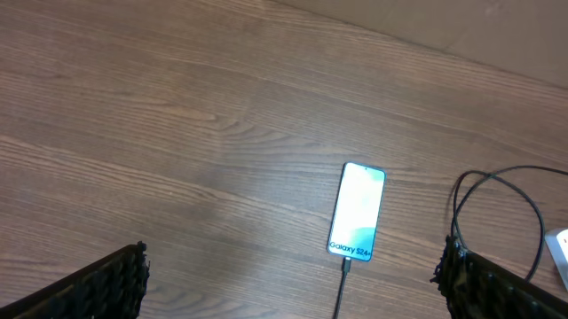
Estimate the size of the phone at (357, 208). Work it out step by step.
True span: about 15.6 cm
Edges: (348, 256), (367, 165)
Apparent span = sqrt((367 - 348)^2 + (256 - 165)^2) = 93 px
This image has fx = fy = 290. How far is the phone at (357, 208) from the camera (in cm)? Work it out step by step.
Depth = focal length * true span / apparent span = 290 * 15.6 / 93 = 48.6 cm
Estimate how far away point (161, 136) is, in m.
0.478
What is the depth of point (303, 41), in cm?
54.8
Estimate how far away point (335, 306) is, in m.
0.463
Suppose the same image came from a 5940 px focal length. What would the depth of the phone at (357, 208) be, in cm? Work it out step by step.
Depth = focal length * true span / apparent span = 5940 * 15.6 / 93 = 996.4 cm
